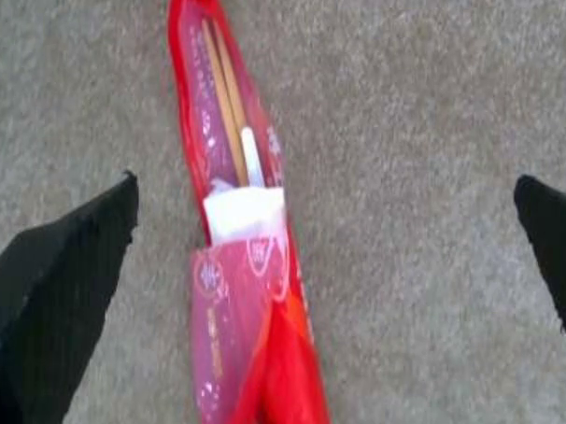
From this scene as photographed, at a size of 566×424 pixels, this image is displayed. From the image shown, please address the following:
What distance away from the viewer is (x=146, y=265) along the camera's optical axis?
0.851ft

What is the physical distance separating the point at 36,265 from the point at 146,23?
19.2 centimetres

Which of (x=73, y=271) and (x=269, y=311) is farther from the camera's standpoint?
(x=269, y=311)

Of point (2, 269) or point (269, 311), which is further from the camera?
point (269, 311)

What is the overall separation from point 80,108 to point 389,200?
0.19 metres

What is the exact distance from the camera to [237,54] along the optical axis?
0.24m

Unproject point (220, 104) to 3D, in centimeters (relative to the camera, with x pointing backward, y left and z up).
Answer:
(-24.8, 3.5, 4.5)

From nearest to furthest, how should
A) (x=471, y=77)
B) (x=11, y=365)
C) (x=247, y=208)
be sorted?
(x=11, y=365) < (x=247, y=208) < (x=471, y=77)

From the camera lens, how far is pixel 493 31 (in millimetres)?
306

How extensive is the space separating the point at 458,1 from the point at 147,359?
0.26 metres

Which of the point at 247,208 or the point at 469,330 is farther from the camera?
the point at 469,330

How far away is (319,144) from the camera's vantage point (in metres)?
0.28

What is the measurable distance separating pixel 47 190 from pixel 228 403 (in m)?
0.13

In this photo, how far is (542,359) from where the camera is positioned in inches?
13.12

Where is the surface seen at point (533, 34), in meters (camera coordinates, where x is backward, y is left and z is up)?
(-0.315, -0.180, 0.096)

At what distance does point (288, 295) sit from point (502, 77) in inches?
7.67

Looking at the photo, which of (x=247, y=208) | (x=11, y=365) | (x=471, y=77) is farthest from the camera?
(x=471, y=77)

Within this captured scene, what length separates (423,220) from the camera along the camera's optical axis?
0.30 metres

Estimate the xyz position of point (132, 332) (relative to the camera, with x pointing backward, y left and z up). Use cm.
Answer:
(-26.0, 8.7, -5.2)

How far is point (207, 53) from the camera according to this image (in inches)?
9.61

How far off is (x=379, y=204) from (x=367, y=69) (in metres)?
0.07

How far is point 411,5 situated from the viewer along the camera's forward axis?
290 mm

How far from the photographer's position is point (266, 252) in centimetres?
24.5
